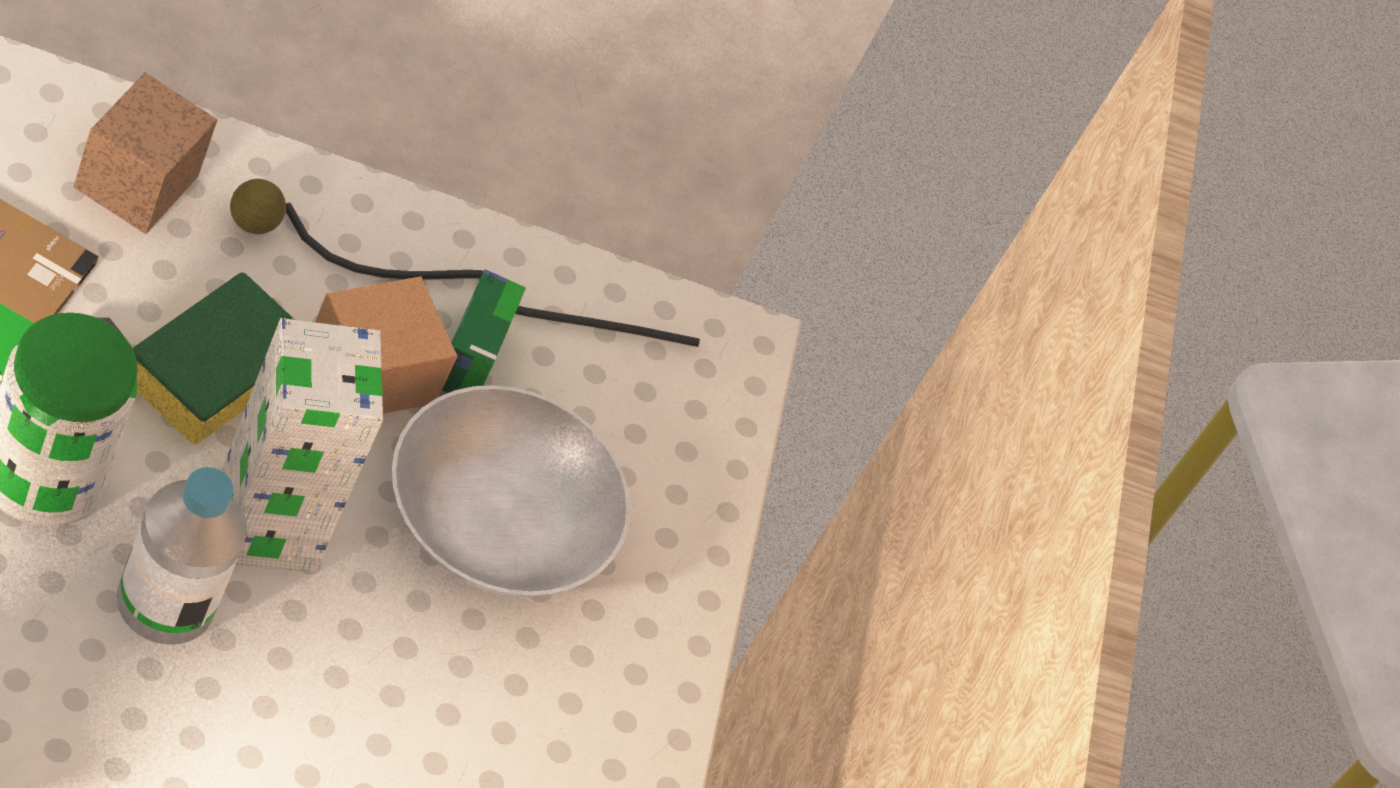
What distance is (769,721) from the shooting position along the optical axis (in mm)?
2820

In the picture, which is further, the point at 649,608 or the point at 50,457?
the point at 649,608

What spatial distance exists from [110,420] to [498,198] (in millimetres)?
864

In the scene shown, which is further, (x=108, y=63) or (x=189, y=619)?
(x=108, y=63)

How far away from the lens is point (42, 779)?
223.6 cm

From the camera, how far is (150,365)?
2396mm

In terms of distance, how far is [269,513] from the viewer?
2321 mm

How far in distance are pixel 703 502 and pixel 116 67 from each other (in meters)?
0.80

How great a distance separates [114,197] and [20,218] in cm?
6.9

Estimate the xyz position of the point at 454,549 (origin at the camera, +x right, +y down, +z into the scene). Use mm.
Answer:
(-169, 107, 2429)

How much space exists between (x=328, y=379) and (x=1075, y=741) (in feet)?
1.84

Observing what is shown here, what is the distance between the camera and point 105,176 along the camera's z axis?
8.130 feet

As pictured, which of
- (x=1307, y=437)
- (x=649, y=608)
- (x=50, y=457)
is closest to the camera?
(x=50, y=457)

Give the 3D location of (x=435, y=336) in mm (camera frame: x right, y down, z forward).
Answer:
(-184, -40, 2455)

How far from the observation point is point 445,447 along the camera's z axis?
2.46 m

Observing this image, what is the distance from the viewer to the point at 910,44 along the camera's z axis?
4.04m

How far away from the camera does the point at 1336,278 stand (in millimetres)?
4047

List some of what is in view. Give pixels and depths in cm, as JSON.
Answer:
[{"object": "jar", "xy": [63, 417], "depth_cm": 223.8}, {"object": "box", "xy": [483, 330], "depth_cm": 248.3}]
